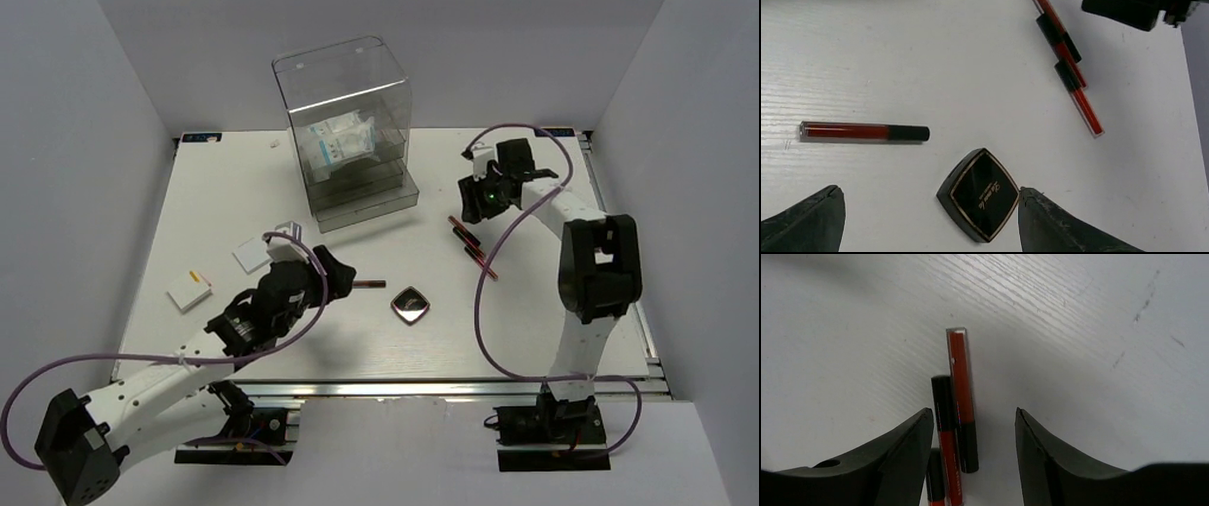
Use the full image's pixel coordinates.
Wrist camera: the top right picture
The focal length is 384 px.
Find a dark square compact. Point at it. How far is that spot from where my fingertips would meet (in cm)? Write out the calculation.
Where the fingertips would meet: at (929, 195), depth ≈ 14.9 cm
Dark square compact: at (978, 195), depth ≈ 33.5 cm
Ahead = object depth - fingertip depth = 33.5 - 14.9 = 18.6 cm
Right of the fingertips ≈ 3.6 cm
Down from the fingertips ≈ 2.0 cm
Straight-line distance = √(ahead² + right² + down²) = √(18.6² + 3.6² + 2.0²) = 19.1 cm
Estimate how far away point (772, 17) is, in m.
0.279
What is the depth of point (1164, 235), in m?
0.525
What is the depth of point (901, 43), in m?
0.336
